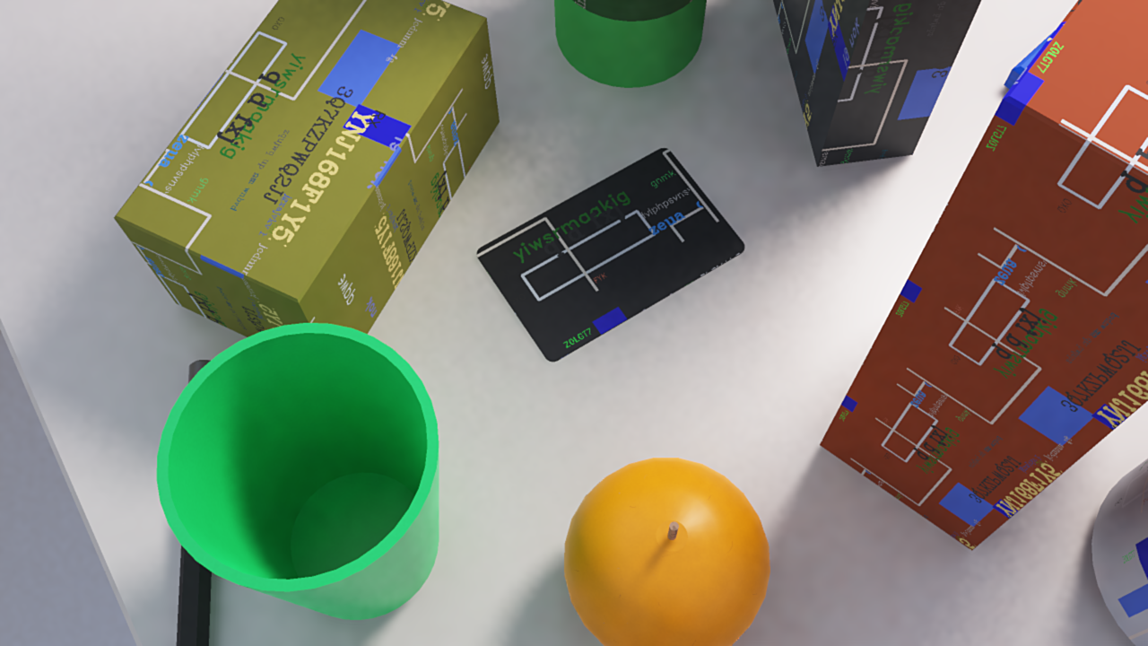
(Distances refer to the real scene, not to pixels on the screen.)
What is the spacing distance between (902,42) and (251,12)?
0.863 feet

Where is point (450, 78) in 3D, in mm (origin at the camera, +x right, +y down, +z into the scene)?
(-41, -82, 393)

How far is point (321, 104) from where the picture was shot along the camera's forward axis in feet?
1.26

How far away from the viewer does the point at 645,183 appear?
443 millimetres

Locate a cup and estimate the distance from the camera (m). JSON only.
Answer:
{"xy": [307, 470], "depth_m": 0.378}

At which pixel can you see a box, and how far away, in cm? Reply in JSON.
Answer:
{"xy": [317, 162], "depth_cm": 37.5}

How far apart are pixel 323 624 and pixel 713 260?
7.32 inches

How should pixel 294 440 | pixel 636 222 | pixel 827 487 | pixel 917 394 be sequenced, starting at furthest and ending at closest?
pixel 636 222 → pixel 827 487 → pixel 294 440 → pixel 917 394

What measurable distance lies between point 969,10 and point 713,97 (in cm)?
11.4

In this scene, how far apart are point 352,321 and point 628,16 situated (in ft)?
0.49

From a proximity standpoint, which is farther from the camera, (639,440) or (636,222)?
(636,222)

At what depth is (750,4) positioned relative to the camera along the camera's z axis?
48.0 centimetres

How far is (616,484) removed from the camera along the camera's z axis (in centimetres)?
34.4

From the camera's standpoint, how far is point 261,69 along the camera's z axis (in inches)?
15.42

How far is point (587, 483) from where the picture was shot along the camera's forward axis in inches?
15.52

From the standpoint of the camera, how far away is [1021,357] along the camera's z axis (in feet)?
0.92

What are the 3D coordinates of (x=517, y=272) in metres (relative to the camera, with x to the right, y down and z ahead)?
(-0.021, -0.019, 0.428)

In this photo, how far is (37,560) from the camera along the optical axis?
1101 mm

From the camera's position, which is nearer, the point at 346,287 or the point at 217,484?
the point at 217,484
